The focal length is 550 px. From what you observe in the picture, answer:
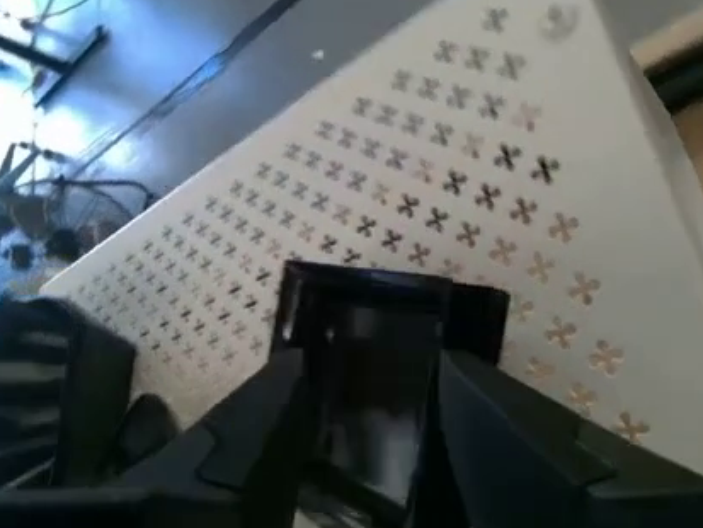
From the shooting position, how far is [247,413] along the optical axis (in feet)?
0.244

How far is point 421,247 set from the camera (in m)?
0.160

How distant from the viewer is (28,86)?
10.395 ft

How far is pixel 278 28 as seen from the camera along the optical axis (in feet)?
6.060

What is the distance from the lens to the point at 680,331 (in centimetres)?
11.6

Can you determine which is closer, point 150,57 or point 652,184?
point 652,184

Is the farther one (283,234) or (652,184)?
(283,234)

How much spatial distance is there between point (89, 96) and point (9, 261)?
3.648ft

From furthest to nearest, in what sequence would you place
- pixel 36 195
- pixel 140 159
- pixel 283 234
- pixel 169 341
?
pixel 140 159
pixel 36 195
pixel 169 341
pixel 283 234

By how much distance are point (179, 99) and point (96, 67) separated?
0.903 m

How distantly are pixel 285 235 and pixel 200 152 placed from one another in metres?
1.957

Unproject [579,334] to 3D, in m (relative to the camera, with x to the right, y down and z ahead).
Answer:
(0.052, 0.016, 0.128)

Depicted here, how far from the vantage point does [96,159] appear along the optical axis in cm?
260.1

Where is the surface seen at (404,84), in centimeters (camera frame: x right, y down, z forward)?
(1.6, -5.6, 17.3)

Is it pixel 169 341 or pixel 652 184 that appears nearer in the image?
pixel 652 184

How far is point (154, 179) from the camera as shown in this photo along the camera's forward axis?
222.6 centimetres

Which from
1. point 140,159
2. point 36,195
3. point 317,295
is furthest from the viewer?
point 140,159

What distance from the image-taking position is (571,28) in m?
0.142

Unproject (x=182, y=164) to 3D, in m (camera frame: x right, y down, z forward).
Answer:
(-0.652, -0.384, 2.099)

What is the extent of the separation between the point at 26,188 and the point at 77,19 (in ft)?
4.827

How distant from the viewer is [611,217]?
128mm

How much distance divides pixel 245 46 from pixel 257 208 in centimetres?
193.4
